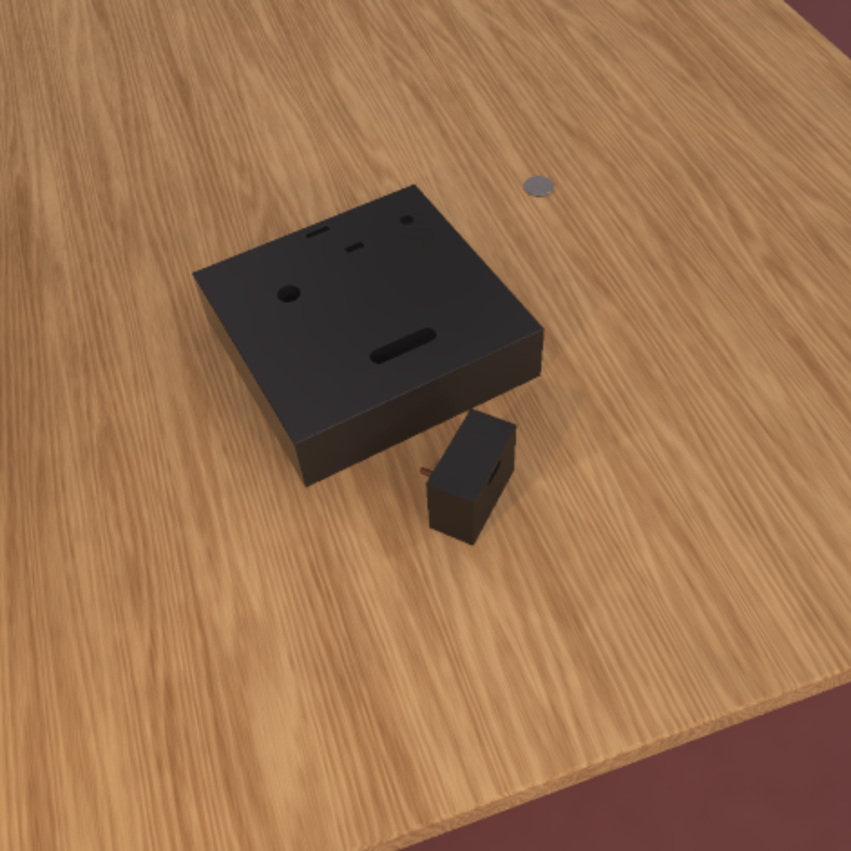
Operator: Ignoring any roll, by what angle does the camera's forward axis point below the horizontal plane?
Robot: 53°
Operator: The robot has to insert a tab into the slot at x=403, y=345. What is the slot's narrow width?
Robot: 13 mm
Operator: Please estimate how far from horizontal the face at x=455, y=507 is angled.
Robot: 90°
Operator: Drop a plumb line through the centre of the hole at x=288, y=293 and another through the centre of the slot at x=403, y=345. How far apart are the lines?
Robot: 94 mm
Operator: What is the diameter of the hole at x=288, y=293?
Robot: 16 mm
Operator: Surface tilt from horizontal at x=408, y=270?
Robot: 0°
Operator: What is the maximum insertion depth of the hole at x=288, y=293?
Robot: 11 mm
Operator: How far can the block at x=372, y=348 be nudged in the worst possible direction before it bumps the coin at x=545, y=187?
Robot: 98 mm
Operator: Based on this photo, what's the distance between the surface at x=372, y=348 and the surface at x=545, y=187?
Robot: 253 mm
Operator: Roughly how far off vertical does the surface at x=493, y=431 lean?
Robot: 90°
